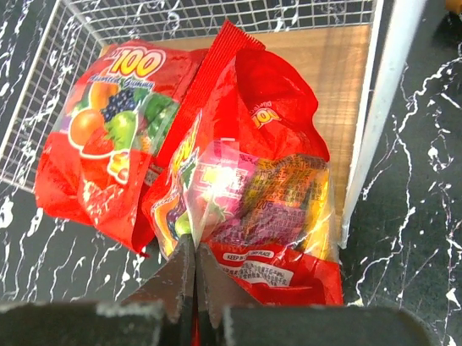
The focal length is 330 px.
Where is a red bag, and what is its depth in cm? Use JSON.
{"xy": [96, 169], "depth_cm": 27.6}
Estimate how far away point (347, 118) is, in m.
0.265
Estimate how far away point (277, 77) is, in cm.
16.2
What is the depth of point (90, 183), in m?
0.277
